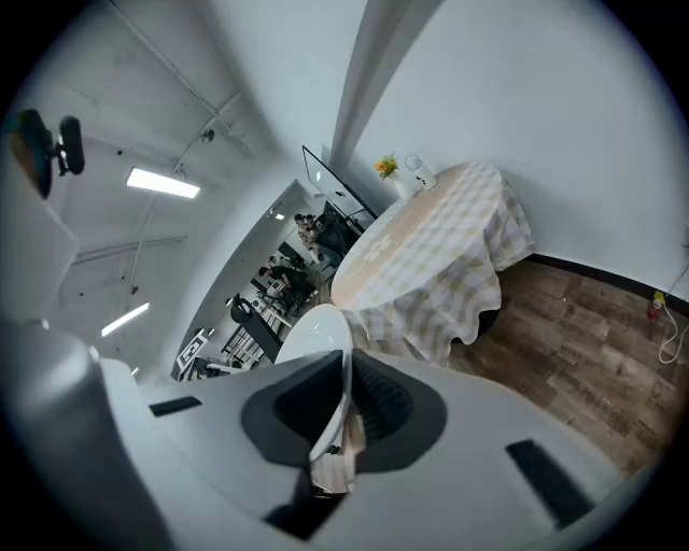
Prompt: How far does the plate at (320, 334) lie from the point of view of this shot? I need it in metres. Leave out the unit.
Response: 0.14

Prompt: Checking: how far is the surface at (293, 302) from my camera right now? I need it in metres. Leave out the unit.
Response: 4.00

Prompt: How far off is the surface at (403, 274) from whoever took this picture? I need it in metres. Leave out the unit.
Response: 0.46

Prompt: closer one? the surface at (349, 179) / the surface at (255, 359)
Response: surface at (349, 179)

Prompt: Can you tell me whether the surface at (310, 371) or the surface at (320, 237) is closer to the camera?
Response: surface at (310, 371)

